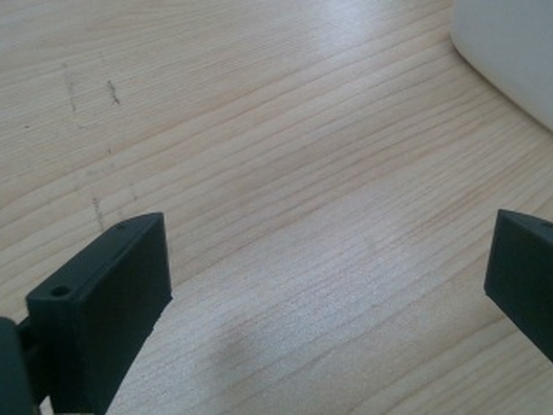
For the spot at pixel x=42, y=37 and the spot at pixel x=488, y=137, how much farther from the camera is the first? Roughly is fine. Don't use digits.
Seven centimetres
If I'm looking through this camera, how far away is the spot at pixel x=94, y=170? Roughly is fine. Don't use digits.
Seventeen centimetres
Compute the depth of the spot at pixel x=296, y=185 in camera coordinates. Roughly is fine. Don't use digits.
Sixteen centimetres
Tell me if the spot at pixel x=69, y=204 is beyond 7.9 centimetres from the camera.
Yep
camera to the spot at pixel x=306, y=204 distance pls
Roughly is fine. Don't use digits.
Fifteen centimetres
